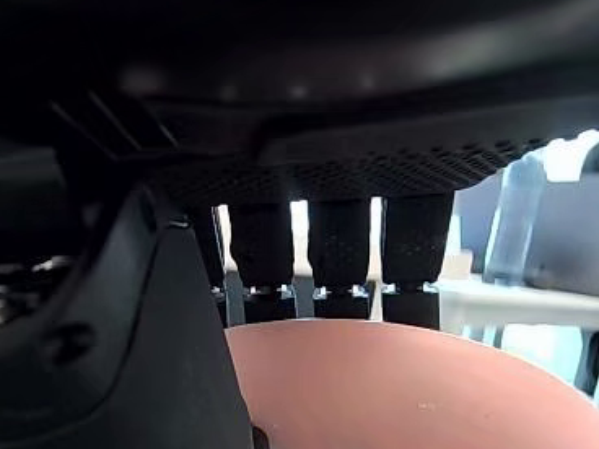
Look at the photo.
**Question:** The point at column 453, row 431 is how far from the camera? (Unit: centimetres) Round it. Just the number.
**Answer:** 11

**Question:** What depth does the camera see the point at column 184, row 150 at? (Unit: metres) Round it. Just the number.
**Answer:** 0.06

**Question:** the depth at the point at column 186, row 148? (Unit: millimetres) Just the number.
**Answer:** 62

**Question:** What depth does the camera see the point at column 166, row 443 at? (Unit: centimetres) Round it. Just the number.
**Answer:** 6

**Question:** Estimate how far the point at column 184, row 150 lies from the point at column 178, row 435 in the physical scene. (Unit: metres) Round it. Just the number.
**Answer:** 0.04

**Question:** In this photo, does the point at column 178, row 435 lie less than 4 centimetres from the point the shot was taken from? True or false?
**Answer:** False

